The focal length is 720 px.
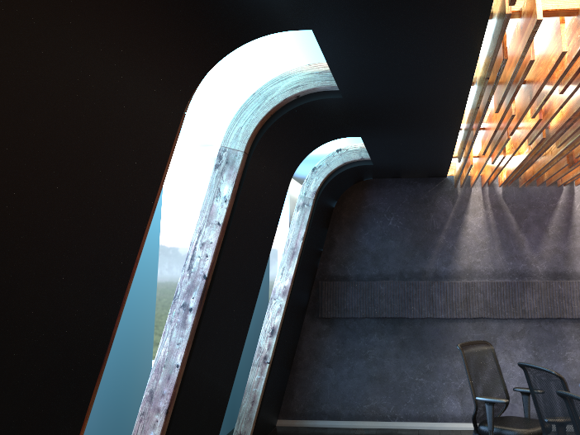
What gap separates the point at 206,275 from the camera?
4.97 metres

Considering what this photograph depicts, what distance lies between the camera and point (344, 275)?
9765mm

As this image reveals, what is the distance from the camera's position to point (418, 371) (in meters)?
9.52

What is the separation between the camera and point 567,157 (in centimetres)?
728

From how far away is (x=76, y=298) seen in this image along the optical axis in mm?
3127

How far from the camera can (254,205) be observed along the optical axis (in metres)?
5.57

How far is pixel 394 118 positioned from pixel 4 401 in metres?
3.68

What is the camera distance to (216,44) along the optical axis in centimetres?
343

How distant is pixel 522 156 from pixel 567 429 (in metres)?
2.75

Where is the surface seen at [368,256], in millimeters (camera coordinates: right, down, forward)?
(1036, 499, 9721)

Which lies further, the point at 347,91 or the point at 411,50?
the point at 347,91

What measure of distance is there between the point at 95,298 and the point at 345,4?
1.69 metres

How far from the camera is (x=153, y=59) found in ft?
10.1

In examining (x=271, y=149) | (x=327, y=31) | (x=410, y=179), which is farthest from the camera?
(x=410, y=179)

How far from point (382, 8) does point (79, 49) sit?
141 centimetres

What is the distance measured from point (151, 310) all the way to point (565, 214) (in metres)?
5.47

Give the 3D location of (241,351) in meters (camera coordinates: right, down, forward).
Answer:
(-0.40, 1.10, 6.52)

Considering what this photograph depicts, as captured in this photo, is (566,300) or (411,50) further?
(566,300)

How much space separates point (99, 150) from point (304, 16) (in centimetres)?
115

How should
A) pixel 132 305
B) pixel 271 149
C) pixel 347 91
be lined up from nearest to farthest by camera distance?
1. pixel 347 91
2. pixel 271 149
3. pixel 132 305

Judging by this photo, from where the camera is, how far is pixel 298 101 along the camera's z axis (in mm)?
5057

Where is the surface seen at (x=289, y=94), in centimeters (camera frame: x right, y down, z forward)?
(-1, -84, 496)

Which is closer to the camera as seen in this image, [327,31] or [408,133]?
[327,31]
